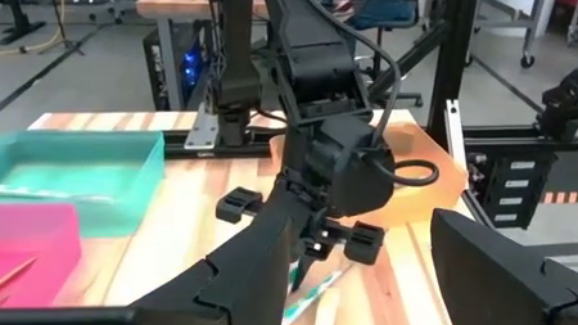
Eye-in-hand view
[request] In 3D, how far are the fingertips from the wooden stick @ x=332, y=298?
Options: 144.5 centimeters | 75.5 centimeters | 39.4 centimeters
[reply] 39.4 centimeters
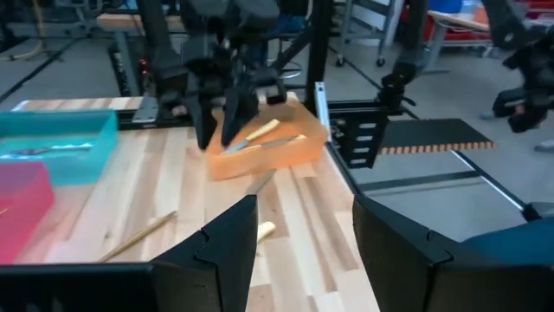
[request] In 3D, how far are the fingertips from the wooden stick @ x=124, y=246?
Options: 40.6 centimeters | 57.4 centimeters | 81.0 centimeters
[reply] 40.6 centimeters
